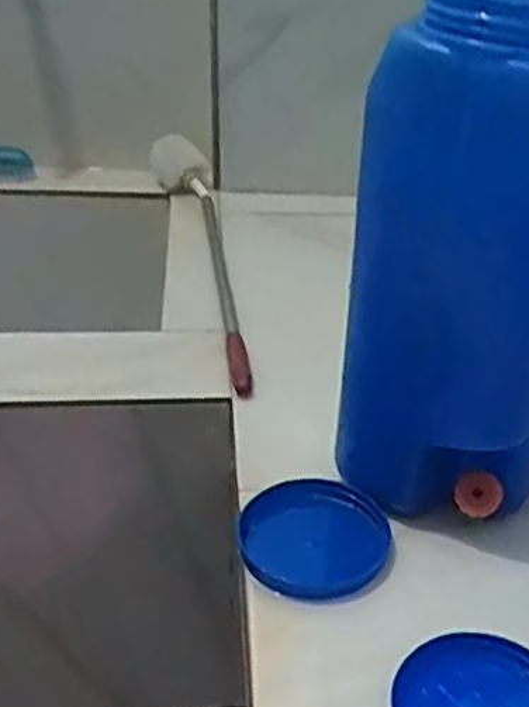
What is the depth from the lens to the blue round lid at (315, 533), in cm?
68.7
